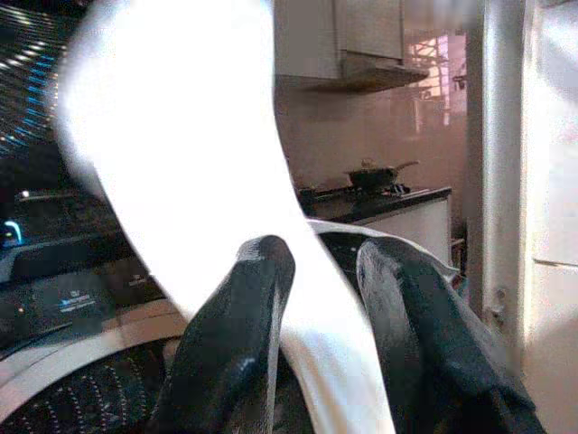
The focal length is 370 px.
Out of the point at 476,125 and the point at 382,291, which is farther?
the point at 476,125

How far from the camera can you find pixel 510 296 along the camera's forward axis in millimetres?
463

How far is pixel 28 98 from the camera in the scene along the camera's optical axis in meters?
0.458

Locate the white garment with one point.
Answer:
(181, 163)

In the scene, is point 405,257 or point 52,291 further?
point 52,291

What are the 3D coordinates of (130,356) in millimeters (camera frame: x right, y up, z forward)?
(-255, -216, 577)

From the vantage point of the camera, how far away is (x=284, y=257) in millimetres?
94

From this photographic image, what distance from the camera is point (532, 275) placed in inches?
17.77

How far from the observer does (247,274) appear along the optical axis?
0.248 feet

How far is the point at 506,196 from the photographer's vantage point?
17.30 inches

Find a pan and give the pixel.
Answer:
(379, 174)

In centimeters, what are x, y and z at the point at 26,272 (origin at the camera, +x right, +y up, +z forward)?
(-37.5, -7.5, 51.7)

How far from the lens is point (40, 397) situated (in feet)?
1.656

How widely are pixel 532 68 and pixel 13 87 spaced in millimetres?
611

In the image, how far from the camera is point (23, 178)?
454 millimetres

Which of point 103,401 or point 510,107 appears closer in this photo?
point 510,107

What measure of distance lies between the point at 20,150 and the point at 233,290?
1.667 feet

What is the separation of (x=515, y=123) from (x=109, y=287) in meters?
0.622

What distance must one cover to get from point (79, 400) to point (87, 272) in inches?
7.28
